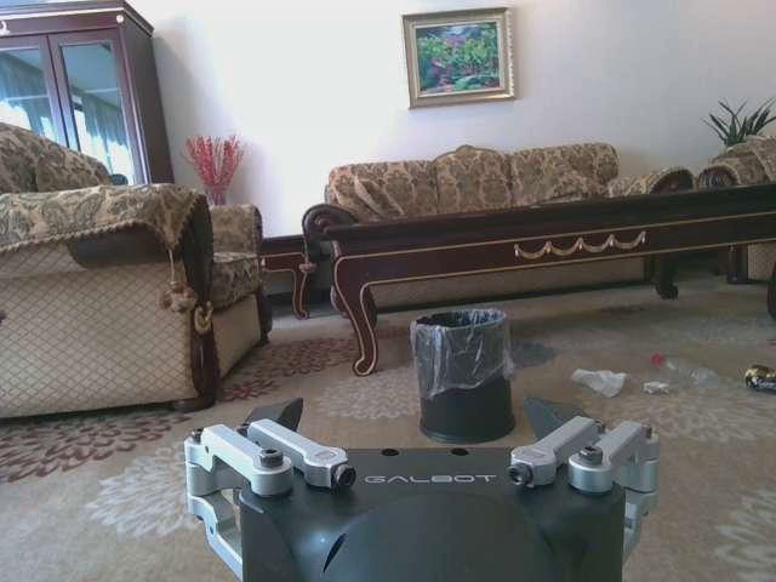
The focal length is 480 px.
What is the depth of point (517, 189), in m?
3.320
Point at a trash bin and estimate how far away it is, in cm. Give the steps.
Location: (464, 366)
Endpoints: (418, 381), (512, 371)
Size in the image = sqrt((512 - 418)^2 + (381 - 371)^2) = 95 px
Real size ≈ 20.8 cm
Distance = focal length * real size / size in the image = 480 * 20.8 / 95 = 105.1 cm
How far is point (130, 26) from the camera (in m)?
3.052
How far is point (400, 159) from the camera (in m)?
3.566
